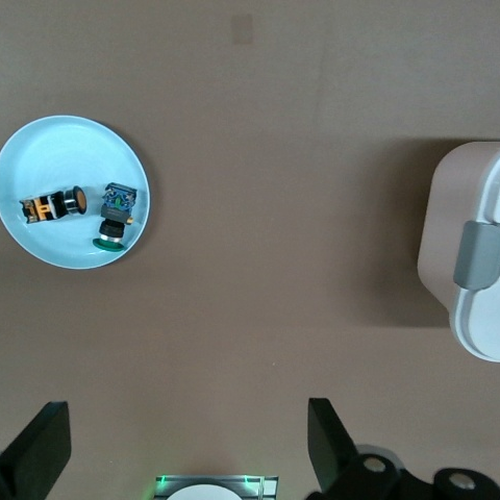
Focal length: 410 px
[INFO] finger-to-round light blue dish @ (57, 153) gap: 0.406 meters
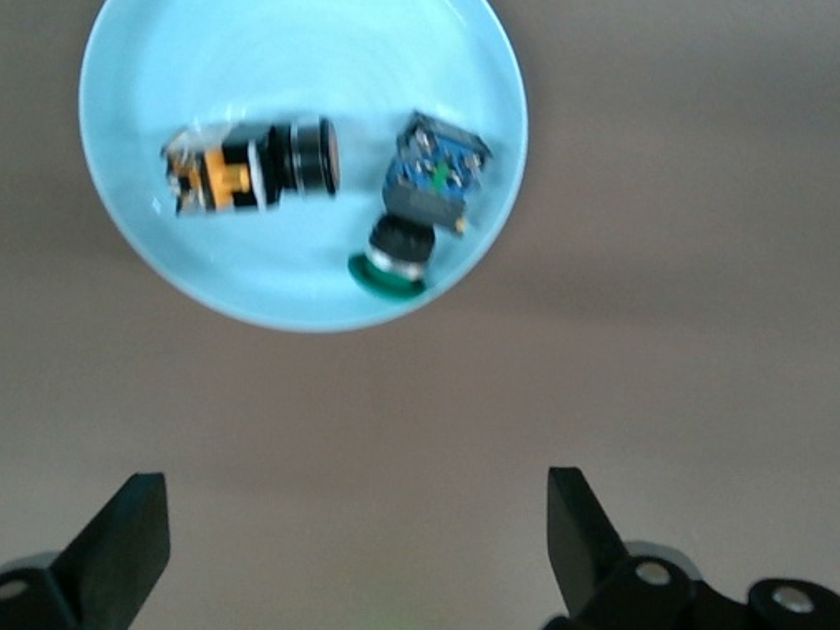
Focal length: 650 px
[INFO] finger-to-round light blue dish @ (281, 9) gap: 0.189 meters
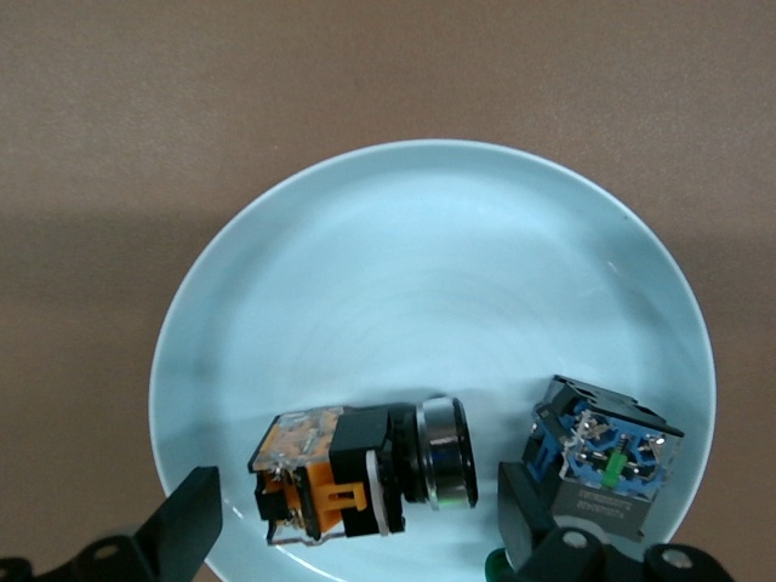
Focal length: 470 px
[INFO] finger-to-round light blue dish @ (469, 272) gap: 0.080 meters
